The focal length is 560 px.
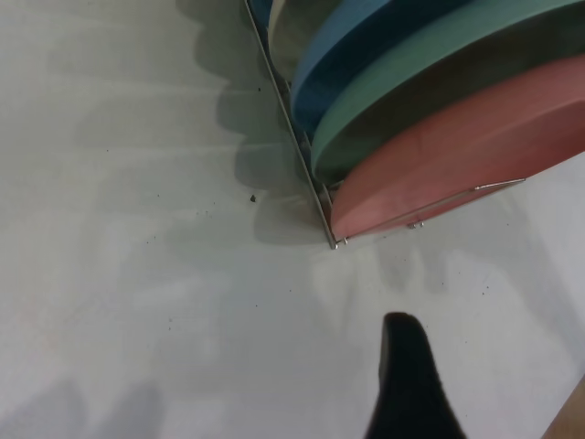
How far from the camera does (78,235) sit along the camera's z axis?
27.7cm

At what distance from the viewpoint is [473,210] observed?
0.480 metres

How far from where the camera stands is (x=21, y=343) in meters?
0.251

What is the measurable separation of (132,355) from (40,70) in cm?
15.2

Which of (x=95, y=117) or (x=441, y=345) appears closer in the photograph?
(x=95, y=117)

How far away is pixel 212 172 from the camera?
0.333 meters

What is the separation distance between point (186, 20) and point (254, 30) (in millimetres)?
51

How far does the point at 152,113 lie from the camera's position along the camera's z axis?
32.0cm

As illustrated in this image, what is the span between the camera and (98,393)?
0.265m

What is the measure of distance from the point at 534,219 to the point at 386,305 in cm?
22.4

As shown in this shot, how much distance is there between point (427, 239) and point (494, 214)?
97 millimetres

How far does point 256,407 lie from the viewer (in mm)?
311

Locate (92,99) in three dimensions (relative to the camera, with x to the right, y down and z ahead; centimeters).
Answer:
(-11.0, -6.8, 30.1)

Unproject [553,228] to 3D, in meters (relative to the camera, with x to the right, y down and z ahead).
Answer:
(0.248, 0.002, 0.549)

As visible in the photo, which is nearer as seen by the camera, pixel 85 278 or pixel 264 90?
pixel 85 278

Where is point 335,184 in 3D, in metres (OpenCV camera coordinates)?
(0.024, -0.028, 0.371)

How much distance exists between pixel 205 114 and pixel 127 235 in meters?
0.094

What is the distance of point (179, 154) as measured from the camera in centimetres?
32.3

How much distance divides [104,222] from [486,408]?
311mm

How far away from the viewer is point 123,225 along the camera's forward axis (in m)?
0.292
